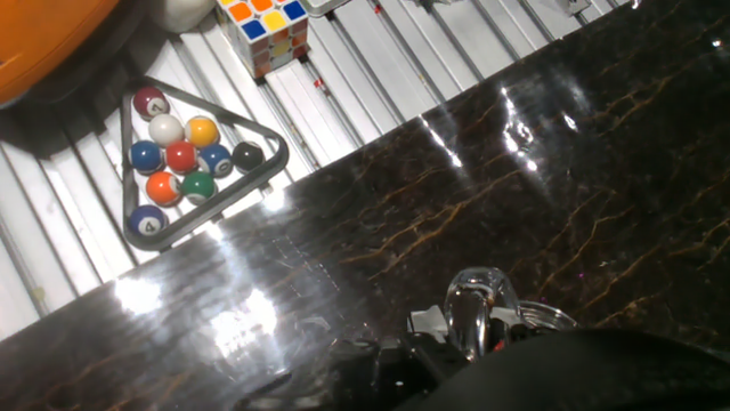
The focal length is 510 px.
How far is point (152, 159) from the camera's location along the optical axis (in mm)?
403

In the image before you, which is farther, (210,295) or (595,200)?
(595,200)

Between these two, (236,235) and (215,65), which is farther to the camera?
(215,65)

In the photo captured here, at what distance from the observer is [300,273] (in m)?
0.41

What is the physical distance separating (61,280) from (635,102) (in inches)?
20.65

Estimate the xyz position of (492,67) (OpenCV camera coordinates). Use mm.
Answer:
(114, -134, 493)

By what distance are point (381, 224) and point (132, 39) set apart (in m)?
0.27

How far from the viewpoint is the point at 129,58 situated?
444mm

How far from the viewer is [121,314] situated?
384 millimetres

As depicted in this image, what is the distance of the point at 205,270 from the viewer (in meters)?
0.40

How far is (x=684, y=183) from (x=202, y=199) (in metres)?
0.43

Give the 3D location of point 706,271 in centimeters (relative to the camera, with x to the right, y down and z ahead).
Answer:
(29.9, 5.6, 46.4)

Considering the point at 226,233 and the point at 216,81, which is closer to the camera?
the point at 226,233

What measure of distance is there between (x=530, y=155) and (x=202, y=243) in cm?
29.4

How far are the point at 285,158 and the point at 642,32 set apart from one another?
1.259 ft

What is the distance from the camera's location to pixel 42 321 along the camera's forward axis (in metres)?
0.37

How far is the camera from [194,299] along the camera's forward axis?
0.39m

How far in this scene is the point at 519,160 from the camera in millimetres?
467

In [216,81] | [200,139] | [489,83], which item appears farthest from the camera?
[489,83]

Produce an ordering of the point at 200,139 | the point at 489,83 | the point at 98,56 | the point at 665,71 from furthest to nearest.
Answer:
the point at 665,71
the point at 489,83
the point at 200,139
the point at 98,56

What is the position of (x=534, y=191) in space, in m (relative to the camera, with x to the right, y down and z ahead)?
(0.144, -0.016, 0.461)

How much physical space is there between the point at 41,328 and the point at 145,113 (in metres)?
0.18

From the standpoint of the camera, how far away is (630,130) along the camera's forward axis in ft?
1.61
